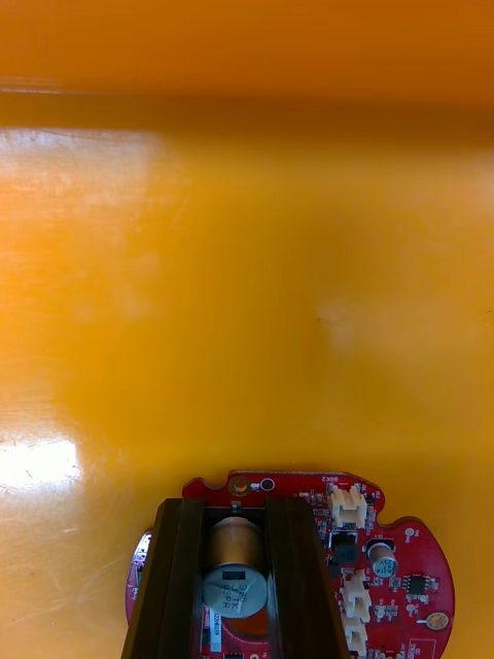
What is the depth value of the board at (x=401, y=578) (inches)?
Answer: 4.3 inches
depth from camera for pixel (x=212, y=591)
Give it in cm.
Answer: 9.0 centimeters
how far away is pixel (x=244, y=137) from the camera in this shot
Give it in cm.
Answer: 8.1 centimeters
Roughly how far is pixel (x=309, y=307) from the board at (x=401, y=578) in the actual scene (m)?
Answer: 0.081 meters
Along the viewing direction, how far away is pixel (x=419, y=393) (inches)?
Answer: 4.2 inches
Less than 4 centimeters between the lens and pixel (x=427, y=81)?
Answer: nope
